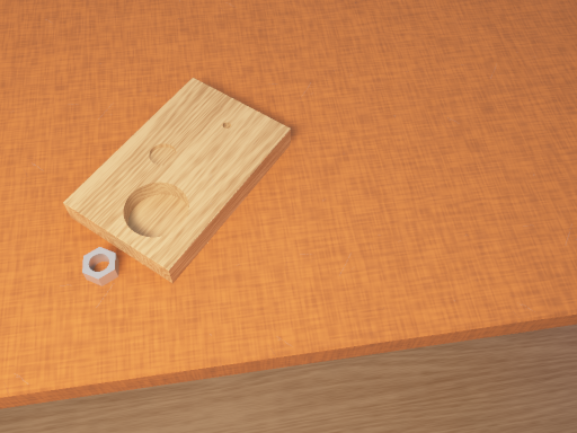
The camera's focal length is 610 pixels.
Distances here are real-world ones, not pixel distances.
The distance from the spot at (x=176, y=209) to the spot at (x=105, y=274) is 3.3 inches.
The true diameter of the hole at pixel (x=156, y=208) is 2.1 inches.
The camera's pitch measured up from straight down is 32°.
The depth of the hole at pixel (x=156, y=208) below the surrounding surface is 0.7 inches.
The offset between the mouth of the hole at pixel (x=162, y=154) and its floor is 0.2 inches.
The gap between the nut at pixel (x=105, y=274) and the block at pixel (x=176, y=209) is 0.3 inches.
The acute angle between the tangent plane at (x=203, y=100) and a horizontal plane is 0°.
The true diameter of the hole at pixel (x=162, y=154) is 0.9 inches.
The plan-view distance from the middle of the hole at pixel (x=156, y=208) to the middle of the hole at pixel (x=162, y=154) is 2.2 inches.
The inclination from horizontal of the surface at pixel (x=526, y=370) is 0°.
